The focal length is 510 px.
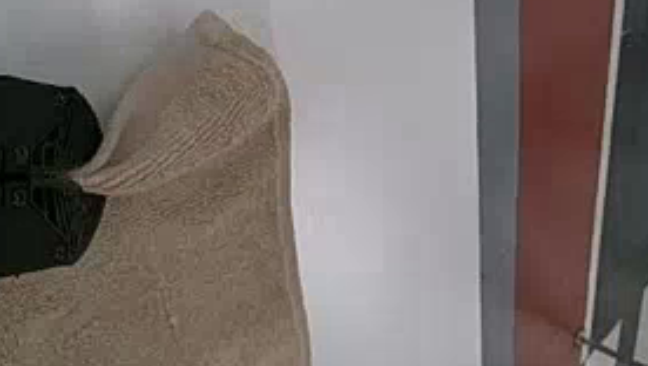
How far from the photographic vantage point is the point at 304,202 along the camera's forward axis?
0.304m

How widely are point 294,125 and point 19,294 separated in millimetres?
160

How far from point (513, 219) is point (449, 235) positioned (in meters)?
2.020

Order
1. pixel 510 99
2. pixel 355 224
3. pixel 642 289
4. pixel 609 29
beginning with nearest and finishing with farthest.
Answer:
pixel 355 224, pixel 510 99, pixel 609 29, pixel 642 289

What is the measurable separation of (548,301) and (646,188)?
123.4cm

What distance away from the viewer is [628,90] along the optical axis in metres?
2.821

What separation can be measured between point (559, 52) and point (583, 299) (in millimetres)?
1607

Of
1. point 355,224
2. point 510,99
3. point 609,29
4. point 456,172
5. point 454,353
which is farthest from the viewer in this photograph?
point 609,29

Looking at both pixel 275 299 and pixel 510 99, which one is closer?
pixel 275 299

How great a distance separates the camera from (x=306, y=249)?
315mm

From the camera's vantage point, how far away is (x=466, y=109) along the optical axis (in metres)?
0.396

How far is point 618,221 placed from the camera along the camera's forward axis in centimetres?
320.0

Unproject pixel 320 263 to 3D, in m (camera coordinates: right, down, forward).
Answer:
(-0.003, 0.052, 0.326)

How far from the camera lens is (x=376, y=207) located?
0.352 m

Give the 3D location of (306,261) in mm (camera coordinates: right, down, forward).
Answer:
(-12, 49, 317)

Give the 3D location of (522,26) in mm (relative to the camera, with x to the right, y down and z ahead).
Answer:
(752, -598, 2000)

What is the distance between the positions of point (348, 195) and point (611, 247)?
338.6 cm

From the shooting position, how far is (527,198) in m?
2.348

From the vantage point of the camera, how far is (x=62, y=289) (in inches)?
7.64

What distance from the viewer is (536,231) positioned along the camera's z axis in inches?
98.14

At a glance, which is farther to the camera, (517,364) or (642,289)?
(642,289)

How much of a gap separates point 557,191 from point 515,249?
39.7 centimetres

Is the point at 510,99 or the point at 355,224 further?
the point at 510,99
